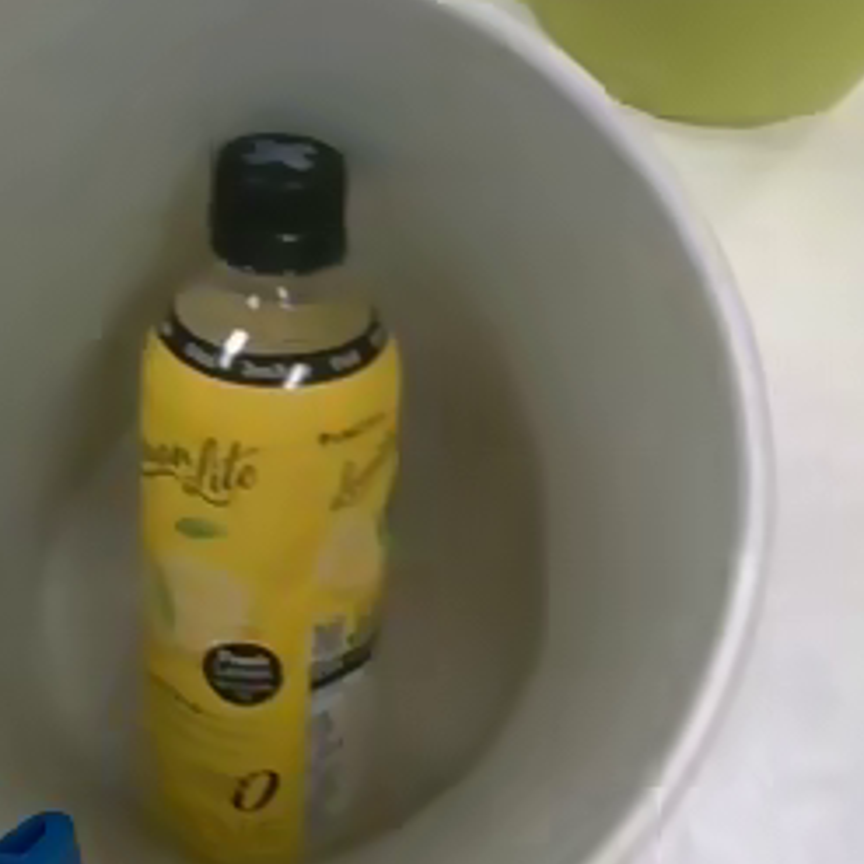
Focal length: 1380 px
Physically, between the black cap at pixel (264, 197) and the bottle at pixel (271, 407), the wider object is the bottle.
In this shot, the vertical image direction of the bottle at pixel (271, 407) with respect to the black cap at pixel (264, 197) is down.
